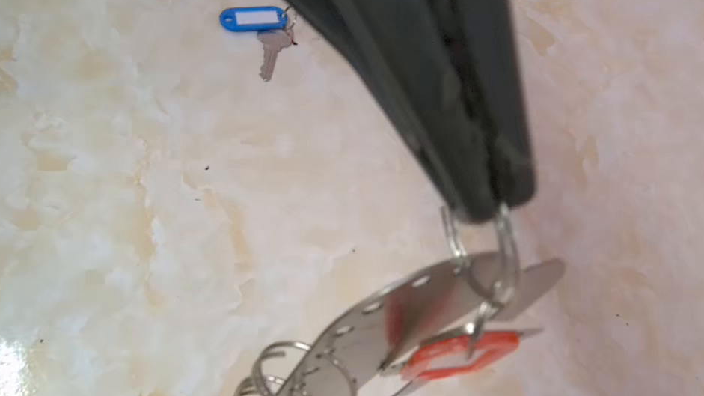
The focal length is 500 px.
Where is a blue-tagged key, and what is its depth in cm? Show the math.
Pixel: (243, 17)
Opposite edges: (220, 20), (287, 17)
Apparent span = sqrt((287 - 220)^2 + (20 - 17)^2) = 67 px
True span ≈ 4.8 cm
Distance from the camera = focal length * true span / apparent span = 500 * 4.8 / 67 = 35.8 cm
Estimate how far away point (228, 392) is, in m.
0.263
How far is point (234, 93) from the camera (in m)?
0.343
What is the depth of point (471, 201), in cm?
6.4
